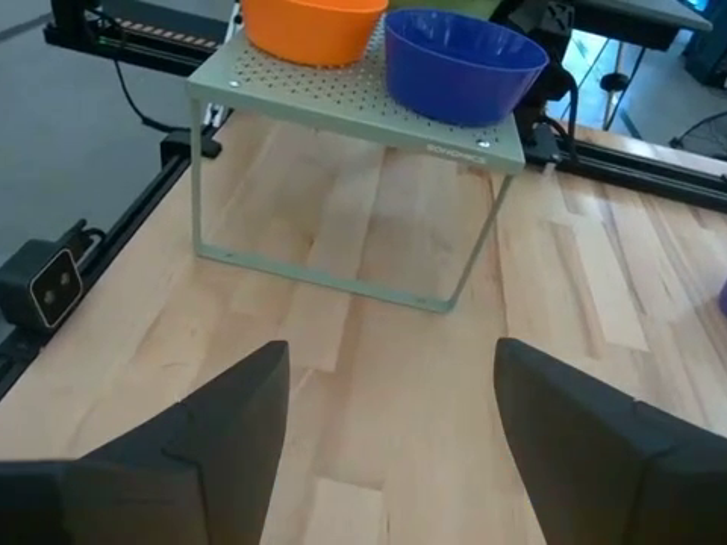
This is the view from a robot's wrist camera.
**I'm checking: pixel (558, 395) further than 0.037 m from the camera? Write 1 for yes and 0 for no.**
1

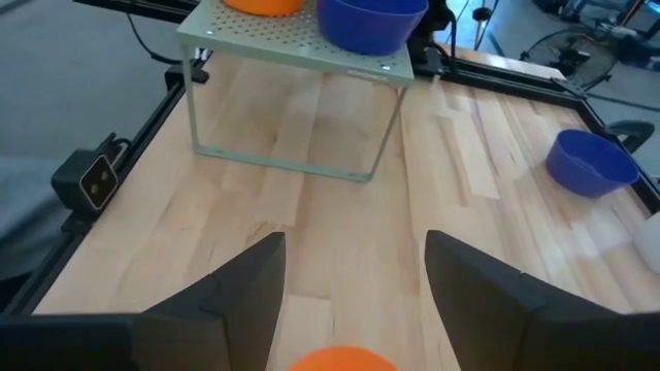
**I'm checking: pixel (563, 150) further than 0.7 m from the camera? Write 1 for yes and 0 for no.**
0

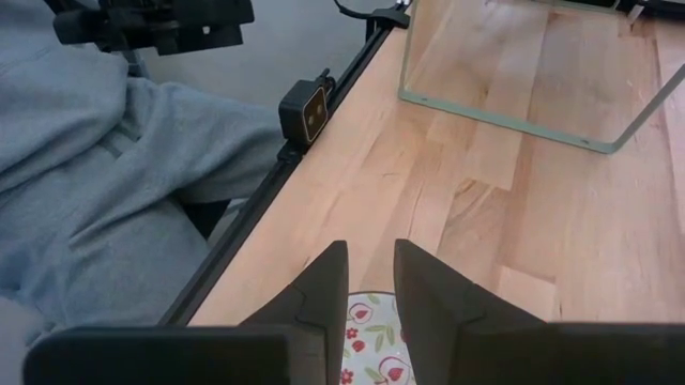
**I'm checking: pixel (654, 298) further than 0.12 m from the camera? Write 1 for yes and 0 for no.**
1

